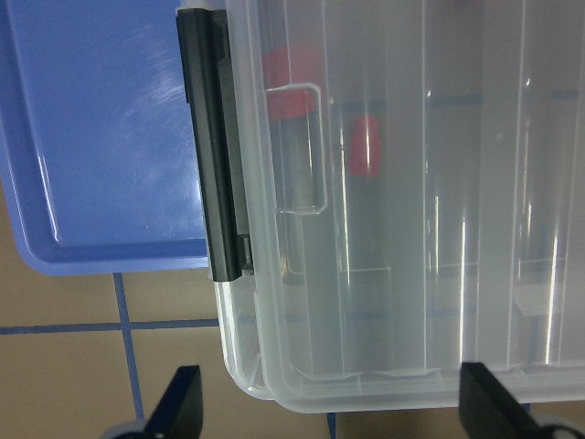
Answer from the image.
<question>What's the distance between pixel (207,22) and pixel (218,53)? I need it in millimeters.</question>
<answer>~18 mm</answer>
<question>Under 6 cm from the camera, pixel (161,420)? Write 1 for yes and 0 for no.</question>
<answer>0</answer>
